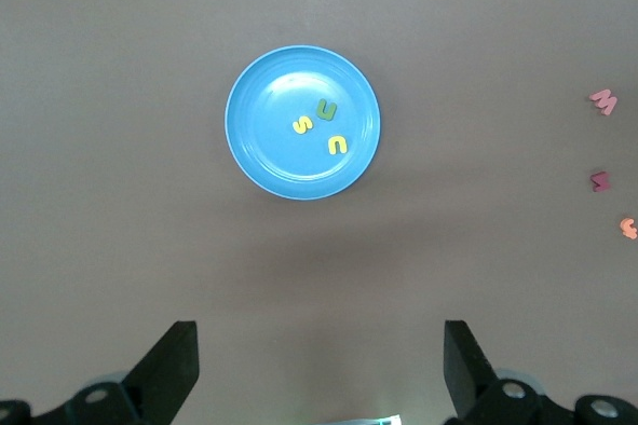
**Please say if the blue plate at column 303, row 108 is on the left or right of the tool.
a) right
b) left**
b

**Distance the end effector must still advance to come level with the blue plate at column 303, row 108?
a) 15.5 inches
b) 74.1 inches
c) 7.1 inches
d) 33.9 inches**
a

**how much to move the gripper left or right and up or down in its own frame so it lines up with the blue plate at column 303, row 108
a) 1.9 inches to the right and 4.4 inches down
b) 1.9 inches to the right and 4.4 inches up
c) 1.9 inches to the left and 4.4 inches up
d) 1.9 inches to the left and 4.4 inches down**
c

